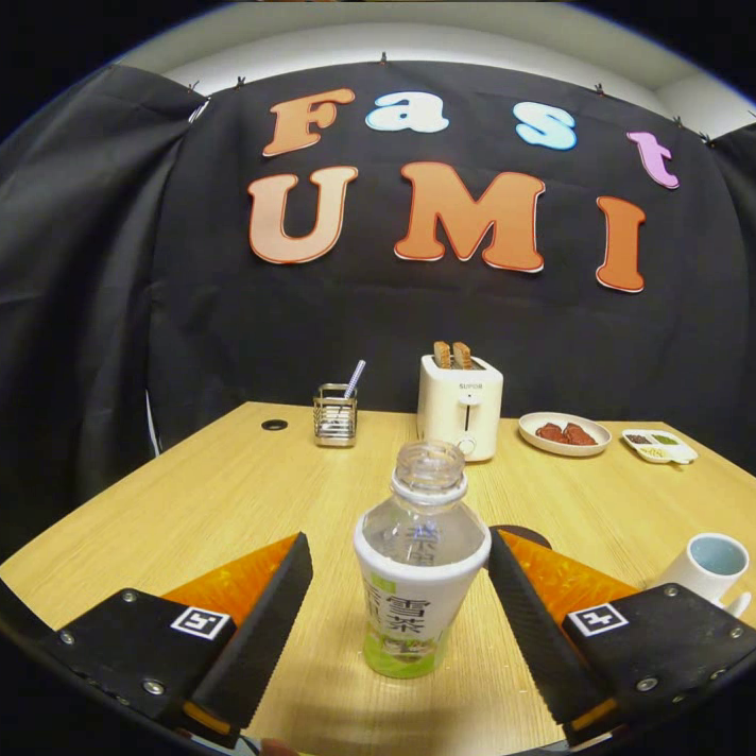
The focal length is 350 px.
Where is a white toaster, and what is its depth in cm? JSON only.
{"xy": [462, 408], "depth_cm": 52.3}
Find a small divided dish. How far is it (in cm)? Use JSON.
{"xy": [660, 446], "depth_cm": 58.1}
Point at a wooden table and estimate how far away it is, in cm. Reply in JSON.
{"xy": [222, 498], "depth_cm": 40.4}
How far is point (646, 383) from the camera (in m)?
0.82
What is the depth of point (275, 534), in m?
0.35
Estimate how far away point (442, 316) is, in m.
0.78
